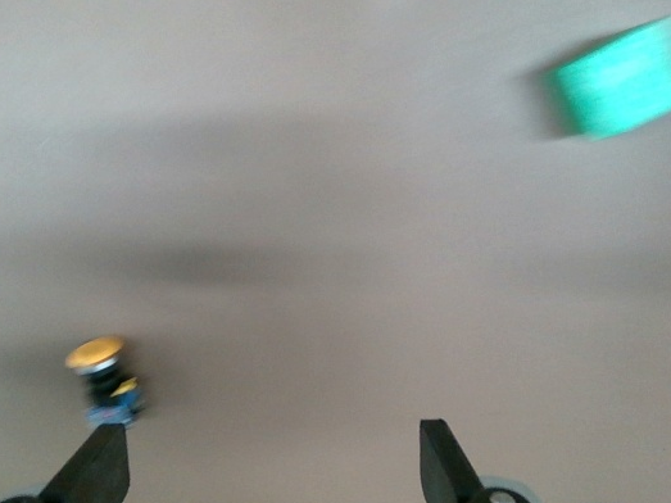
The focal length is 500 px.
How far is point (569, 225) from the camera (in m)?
0.351
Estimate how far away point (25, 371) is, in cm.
46.2
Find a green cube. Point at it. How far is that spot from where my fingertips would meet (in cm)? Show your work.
Where the fingertips would meet: at (274, 427), depth ≈ 16.4 cm
Green cube: at (647, 72), depth ≈ 27.5 cm
Forward = object depth - fingertip depth = 27.5 - 16.4 = 11.1 cm
Right of the fingertips ≈ 20.1 cm
Down from the fingertips ≈ -15.8 cm
Distance = sqrt(forward^2 + right^2 + down^2) = sqrt(11.1^2 + 20.1^2 + (-15.8)^2) = 27.9 cm
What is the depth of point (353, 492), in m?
0.443
